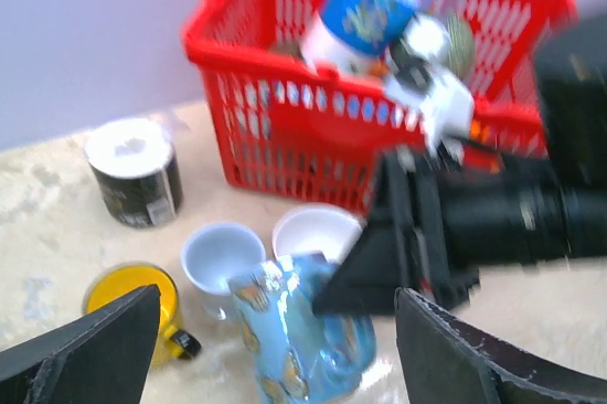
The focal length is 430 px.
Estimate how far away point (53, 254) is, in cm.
53.1
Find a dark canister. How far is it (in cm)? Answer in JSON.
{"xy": [129, 151], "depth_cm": 50.4}
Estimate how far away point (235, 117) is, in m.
0.499
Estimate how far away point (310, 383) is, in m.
0.290
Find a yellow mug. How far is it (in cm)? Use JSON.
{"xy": [176, 343], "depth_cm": 40.8}
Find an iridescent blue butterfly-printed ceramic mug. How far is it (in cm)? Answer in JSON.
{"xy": [310, 360], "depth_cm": 29.3}
